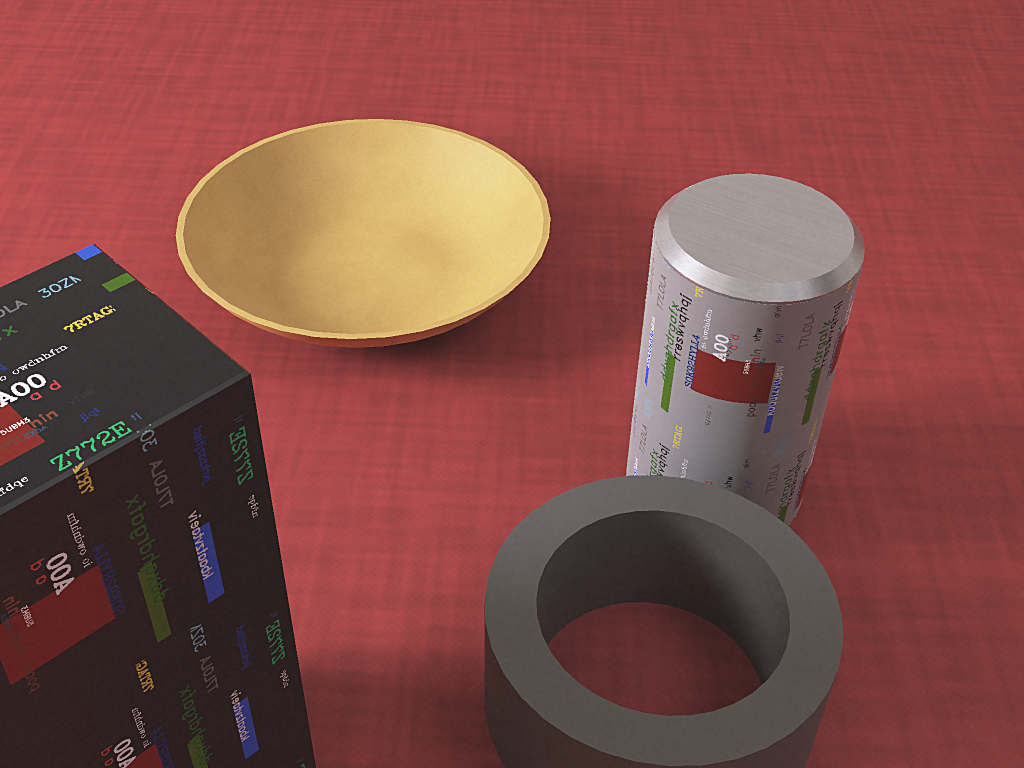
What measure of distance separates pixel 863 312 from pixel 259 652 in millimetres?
336

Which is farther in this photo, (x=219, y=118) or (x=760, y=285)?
(x=219, y=118)

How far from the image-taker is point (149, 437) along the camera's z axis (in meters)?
0.261

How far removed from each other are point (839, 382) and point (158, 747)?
32.0cm

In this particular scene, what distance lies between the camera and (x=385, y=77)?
70.4 cm

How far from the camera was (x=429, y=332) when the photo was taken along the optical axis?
50.4 cm

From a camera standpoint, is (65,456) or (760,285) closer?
(65,456)

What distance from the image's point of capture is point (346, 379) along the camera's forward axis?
52.5cm

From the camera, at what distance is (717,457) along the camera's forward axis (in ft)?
1.401

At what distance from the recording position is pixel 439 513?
473 millimetres

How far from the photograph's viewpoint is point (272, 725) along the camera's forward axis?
352 millimetres

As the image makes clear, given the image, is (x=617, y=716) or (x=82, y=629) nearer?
(x=82, y=629)

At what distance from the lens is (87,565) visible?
267 millimetres

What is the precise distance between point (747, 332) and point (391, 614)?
0.156 meters

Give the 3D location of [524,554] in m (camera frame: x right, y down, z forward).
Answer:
(0.004, 0.053, 0.398)

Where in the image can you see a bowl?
(363,231)

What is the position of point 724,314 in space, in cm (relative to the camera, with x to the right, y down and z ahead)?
(6.4, -2.1, 38.7)

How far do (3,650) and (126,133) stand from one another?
1.466ft
